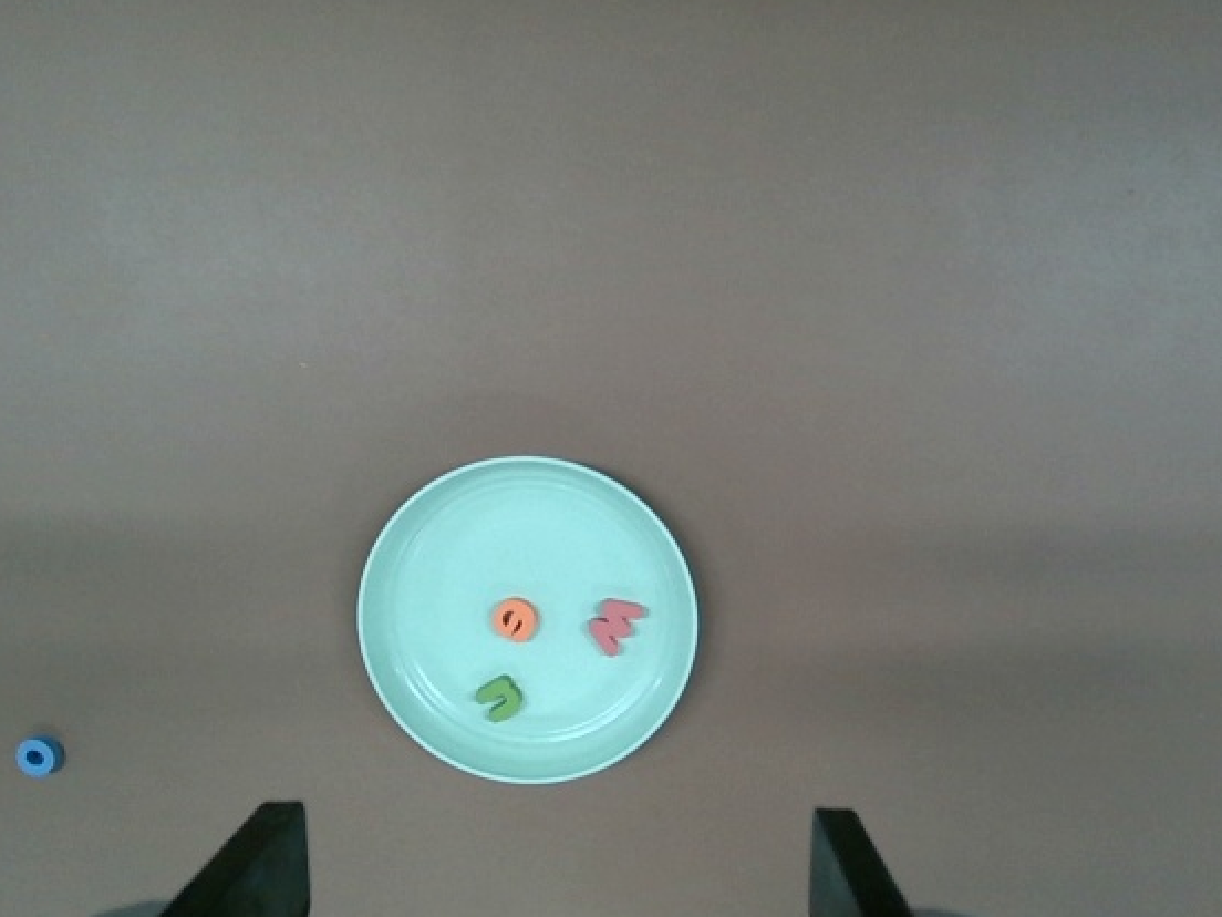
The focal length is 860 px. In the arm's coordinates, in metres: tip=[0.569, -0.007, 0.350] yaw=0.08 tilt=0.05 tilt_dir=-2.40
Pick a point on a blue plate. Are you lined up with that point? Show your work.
Blue plate: pixel (545, 532)
Spot straight below the gripper: (622, 531)
Error right in the picture ≈ -0.045 m
Error up in the picture ≈ 0.000 m
Picture right, in the arm's axes = (cos(yaw), sin(yaw)) = (cos(0.08), sin(0.08)) = (0.997, 0.080)
Picture up, in the arm's axes = (-sin(yaw), cos(yaw)) = (-0.080, 0.997)
Move = error right · picture right + error up · picture up = -0.045 · (0.997, 0.080) + 0.000 · (-0.080, 0.997) = (-0.045, -0.004) m
Goal = tip + move = (0.569, -0.007) + (-0.045, -0.004) = (0.524, -0.011) m
Length of the move = √((-0.045)² + (-0.004)²) = 0.045 m
Lined up (within 0.02 m)? 0.045 ≥ 0.02, so no
